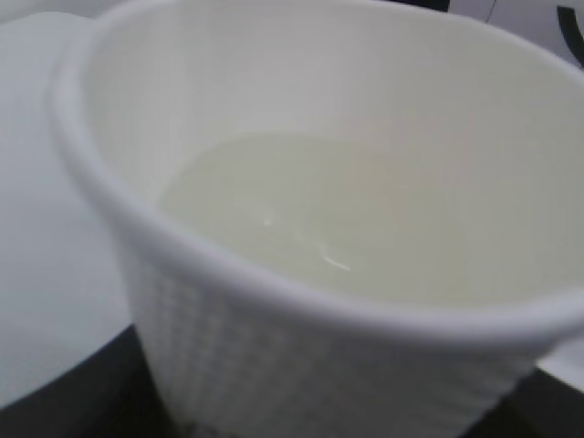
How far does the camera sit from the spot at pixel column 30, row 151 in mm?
316 mm.

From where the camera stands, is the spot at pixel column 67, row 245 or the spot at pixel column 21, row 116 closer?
The spot at pixel column 67, row 245.

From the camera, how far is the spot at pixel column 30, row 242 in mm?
249 mm.

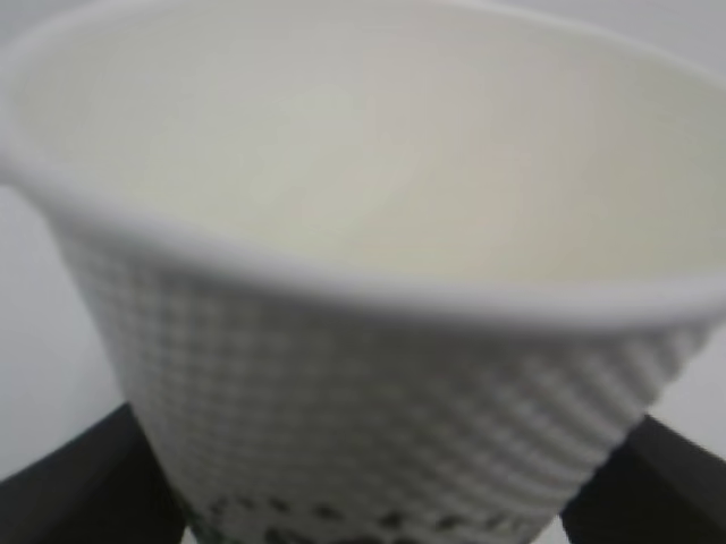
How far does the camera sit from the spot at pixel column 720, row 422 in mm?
186 mm.

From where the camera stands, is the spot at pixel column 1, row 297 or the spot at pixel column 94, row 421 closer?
The spot at pixel column 94, row 421.

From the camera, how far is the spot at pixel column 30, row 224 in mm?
223 mm.

